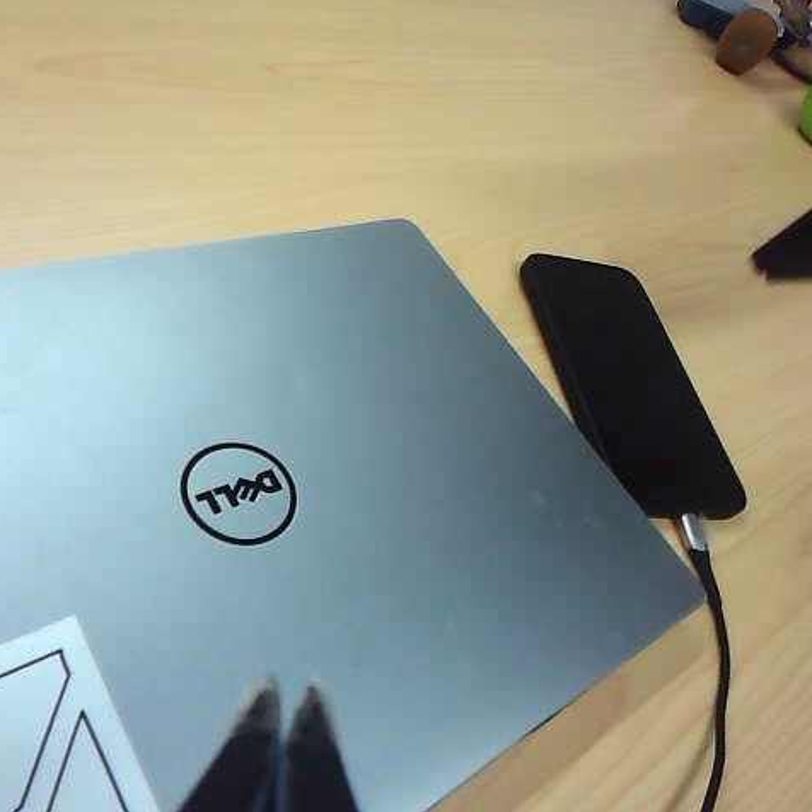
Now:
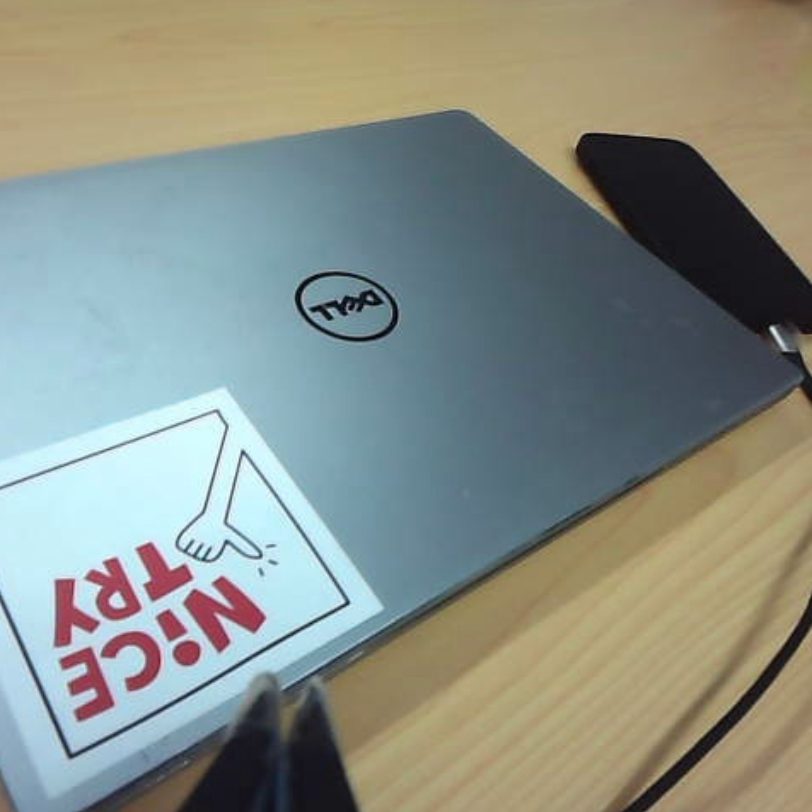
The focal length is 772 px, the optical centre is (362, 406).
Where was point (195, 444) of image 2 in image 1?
[26, 701]
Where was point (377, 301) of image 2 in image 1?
[276, 486]
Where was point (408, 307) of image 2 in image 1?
[308, 496]
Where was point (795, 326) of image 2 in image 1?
[708, 519]
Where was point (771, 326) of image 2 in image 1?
[684, 516]
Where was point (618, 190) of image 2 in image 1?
[555, 331]
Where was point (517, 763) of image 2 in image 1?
out of view
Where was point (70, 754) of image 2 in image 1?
out of view
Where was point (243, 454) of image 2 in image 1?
[81, 717]
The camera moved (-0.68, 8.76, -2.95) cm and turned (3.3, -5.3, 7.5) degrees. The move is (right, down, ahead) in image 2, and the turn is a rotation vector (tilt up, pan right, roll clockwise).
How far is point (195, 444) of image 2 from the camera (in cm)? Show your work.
Match in image 1: (26, 701)
Lens distortion: small
Without the rotation = (26, 701) rotated by (-3.3, 5.3, -7.5) degrees = (144, 779)
Disparity in y = 779 - 444 = 335 px
Pixels from centre = 779 - 406 = 373 px
Depth = (focal length · move down - pixels from centre · move ahead) / disparity = (772 · 8.76 - 373 · (-2.95)) / 335 = (6762.72 - (-1100.35)) / 335 = 7863.07 / 335 = 23.5 cm
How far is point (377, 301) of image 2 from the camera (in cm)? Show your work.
Match in image 1: (276, 486)
Lens distortion: small
Without the rotation = (276, 486) rotated by (-3.3, 5.3, -7.5) degrees = (361, 537)
Disparity in y = 537 - 301 = 236 px
Pixels from centre = 537 - 406 = 131 px
Depth = (focal length · move down - pixels from centre · move ahead) / disparity = (772 · 8.76 - 131 · (-2.95)) / 236 = (6762.72 - (-386.45)) / 236 = 7149.17 / 236 = 30.3 cm
